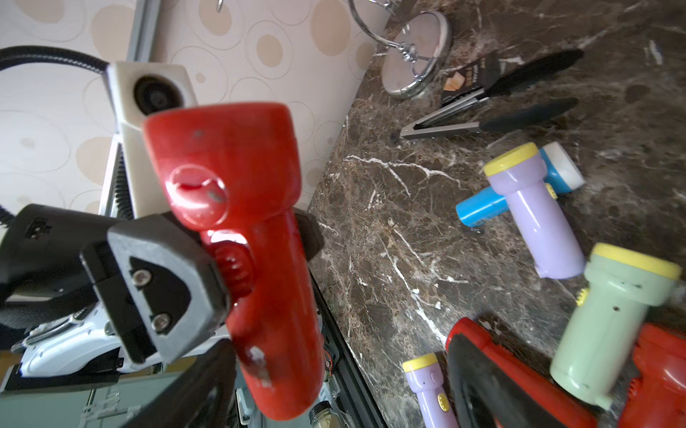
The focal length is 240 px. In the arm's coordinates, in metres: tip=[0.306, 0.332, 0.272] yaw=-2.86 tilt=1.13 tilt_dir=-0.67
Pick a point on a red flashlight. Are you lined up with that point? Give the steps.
Red flashlight: pixel (222, 152)
Where the gripper would land, going straight down: (540, 328)
Offset right in the image: about 0.016 m (as if seen from straight overhead; perspective puts the point's pixel left of the landing spot)
Offset up in the image: about 0.053 m
Image right, in the arm's axes = (cos(yaw), sin(yaw)) = (cos(-2.86), sin(-2.86)) = (-0.961, -0.278)
Image up, in the arm's axes = (-sin(yaw), cos(yaw)) = (0.278, -0.961)
Move = offset right * image right + offset up * image up = 0.016 * (-0.961, -0.278) + 0.053 * (0.278, -0.961) = (-0.001, -0.055) m
New position = tip + move = (0.306, 0.332) + (-0.001, -0.055) = (0.305, 0.277) m
Distance to move = sqrt((-0.001)^2 + (-0.055)^2) = 0.055 m
Lined up (within 0.02 m)? 0.055 >= 0.02, so no
